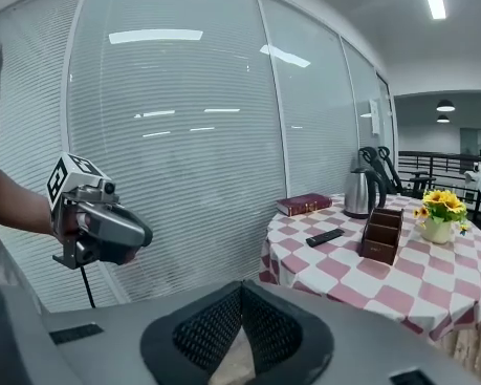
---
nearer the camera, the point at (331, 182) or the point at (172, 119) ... The point at (172, 119)
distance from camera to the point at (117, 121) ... 55.0 cm
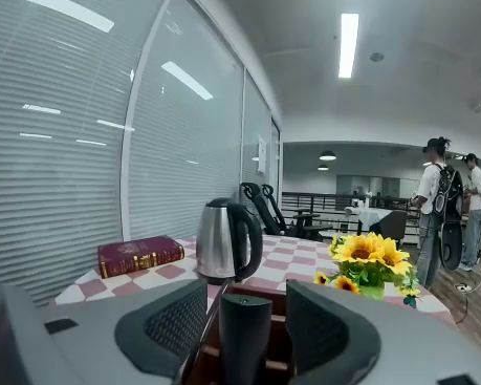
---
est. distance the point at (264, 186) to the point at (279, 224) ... 54.8 cm
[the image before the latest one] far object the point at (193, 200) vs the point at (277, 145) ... The point at (277, 145)
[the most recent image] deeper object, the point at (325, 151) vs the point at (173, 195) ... The point at (325, 151)
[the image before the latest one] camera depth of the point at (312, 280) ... 34.4 cm
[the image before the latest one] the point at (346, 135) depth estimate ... 128.9 cm
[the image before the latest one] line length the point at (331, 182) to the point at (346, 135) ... 49.8 cm
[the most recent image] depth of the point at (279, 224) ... 200.8 cm
